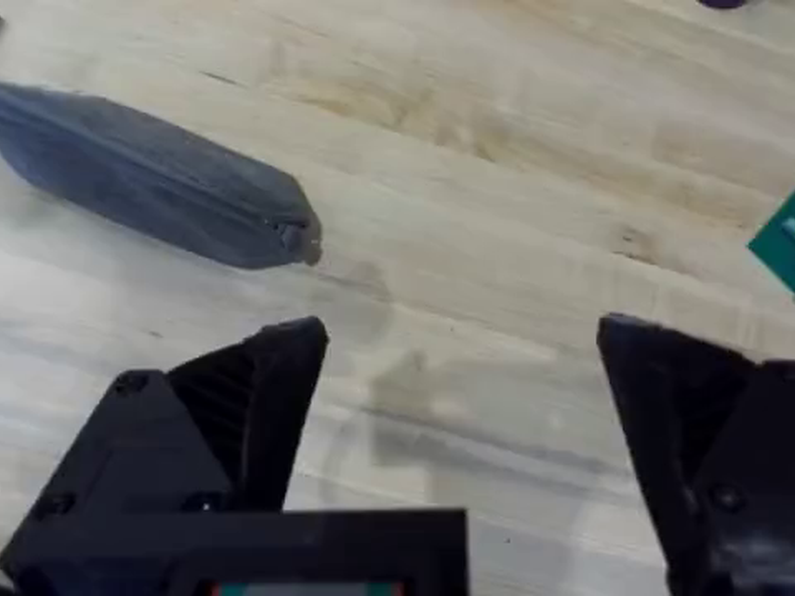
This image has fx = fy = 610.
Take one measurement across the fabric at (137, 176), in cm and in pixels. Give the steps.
Actual size: about 7.9 cm
Edge pixels: (118, 223), (160, 120)
Apparent size = sqrt((160 - 118)^2 + (223 - 120)^2) = 111 px
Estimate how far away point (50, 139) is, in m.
0.38
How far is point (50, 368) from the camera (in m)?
0.45
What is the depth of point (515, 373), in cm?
48.7
